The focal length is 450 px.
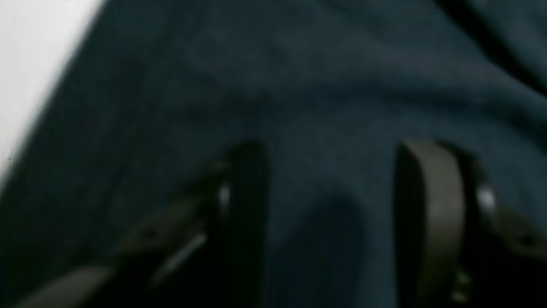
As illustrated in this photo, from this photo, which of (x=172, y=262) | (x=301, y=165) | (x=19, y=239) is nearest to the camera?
(x=172, y=262)

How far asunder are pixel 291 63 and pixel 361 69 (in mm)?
21

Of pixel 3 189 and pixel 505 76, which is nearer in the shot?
pixel 3 189

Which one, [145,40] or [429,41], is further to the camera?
[429,41]

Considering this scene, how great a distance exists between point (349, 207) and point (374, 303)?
2.9 centimetres

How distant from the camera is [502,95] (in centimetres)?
14.8

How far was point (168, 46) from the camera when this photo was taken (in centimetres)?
11.8

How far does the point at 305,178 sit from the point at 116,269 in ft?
0.209

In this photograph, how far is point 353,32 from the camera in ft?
0.449

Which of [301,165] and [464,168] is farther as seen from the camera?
[301,165]

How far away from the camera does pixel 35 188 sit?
0.346 feet

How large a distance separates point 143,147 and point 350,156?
0.057 m

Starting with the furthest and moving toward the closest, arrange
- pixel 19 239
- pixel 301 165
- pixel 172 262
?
pixel 301 165
pixel 19 239
pixel 172 262

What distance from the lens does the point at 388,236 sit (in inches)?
5.19

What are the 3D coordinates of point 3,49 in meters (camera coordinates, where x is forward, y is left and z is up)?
(0.107, 0.057, 0.022)

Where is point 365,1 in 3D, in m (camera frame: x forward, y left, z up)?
(0.141, -0.029, 0.047)

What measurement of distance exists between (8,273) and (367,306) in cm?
8.8

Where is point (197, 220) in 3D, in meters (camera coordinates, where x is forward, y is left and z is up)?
(0.089, 0.014, -0.013)

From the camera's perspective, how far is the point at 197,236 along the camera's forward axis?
0.085m

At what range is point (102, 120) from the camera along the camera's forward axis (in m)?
0.112

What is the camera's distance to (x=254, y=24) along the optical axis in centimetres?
12.6

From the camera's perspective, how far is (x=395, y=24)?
143mm

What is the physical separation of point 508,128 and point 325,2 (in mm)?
79
